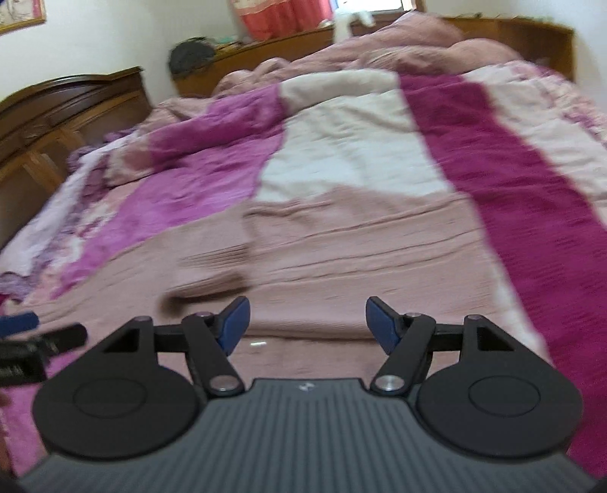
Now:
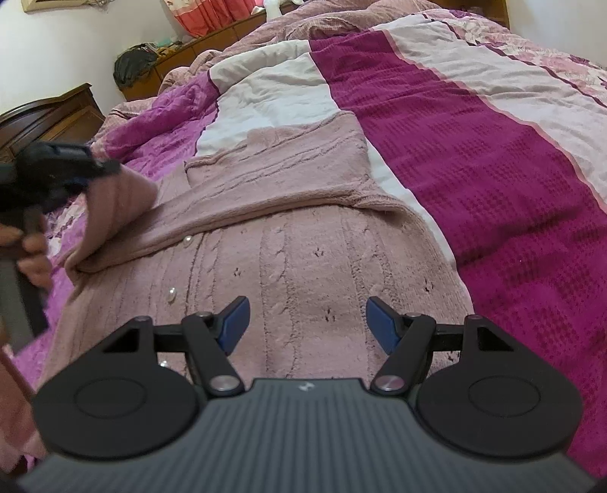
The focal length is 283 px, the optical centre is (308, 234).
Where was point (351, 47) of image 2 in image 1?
[447, 95]
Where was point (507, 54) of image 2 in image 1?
[601, 140]
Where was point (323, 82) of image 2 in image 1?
[413, 131]
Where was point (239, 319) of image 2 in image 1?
on the gripper
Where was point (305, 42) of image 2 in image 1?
[392, 76]
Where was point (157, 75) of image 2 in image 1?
[214, 72]
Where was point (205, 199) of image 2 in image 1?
[282, 282]
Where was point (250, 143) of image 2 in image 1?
[336, 202]
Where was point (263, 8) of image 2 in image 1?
[332, 23]
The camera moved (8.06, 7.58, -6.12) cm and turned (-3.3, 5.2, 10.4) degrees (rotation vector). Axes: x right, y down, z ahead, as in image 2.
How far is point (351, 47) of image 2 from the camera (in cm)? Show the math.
In image 1: (447, 95)
Lens distortion: too large to triangulate
Depth: about 52.0 cm
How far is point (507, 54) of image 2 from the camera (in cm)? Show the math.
In image 1: (601, 140)
Lens distortion: too large to triangulate
Depth: about 38.0 cm
